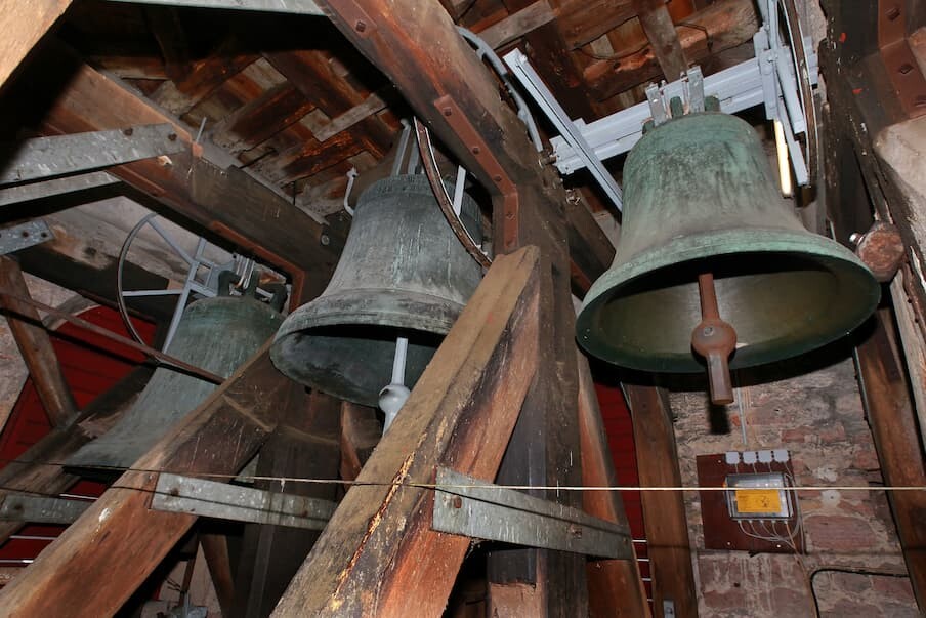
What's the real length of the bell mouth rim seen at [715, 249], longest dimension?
2.6ft.

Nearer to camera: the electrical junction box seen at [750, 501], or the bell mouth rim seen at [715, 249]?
The bell mouth rim.

